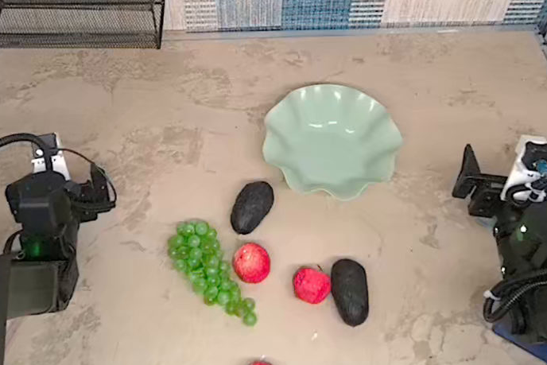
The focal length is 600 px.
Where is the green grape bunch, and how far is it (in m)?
(194, 247), 0.888 m
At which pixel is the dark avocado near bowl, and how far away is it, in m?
(253, 203), 0.933 m
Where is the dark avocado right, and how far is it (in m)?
(350, 291), 0.858 m
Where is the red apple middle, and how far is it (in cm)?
(251, 262), 87.7 cm
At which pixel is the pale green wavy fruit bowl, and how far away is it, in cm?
(329, 141), 103.7 cm
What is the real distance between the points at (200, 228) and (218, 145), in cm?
18.9
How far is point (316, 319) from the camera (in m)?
0.86
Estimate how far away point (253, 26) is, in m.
1.26
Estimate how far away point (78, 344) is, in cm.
85.5
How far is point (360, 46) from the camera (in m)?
1.22
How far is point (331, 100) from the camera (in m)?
1.06
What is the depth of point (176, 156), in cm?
105.0
